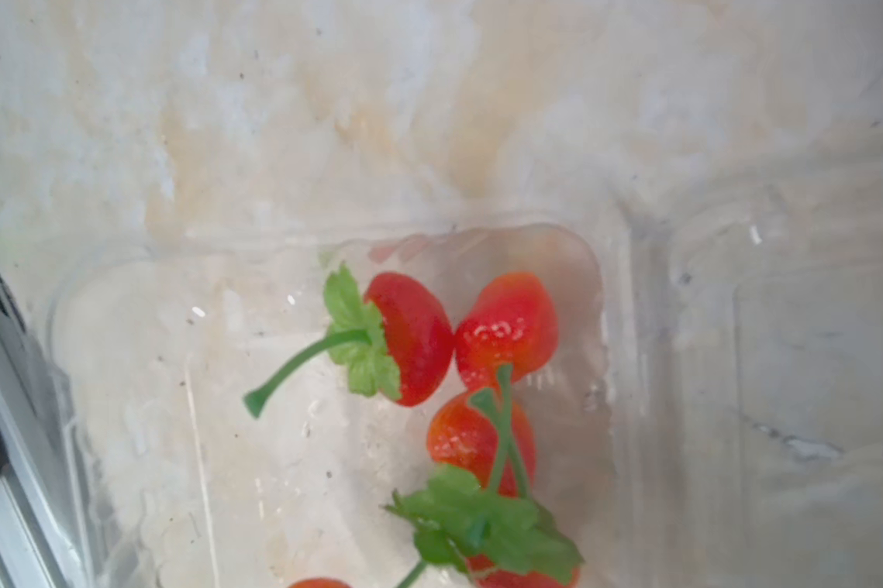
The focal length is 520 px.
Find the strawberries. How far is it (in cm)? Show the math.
Location: (410, 338)
Endpoints: (386, 343), (450, 323)
Apparent span = √((450 − 386)² + (343 − 323)²) = 67 px
Real span ≈ 1.5 cm
Depth = focal length × real span ÷ apparent span = 520 × 1.5 ÷ 67 = 11.6 cm
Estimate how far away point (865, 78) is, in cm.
9.4
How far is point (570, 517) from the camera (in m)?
0.123
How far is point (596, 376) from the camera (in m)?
0.117
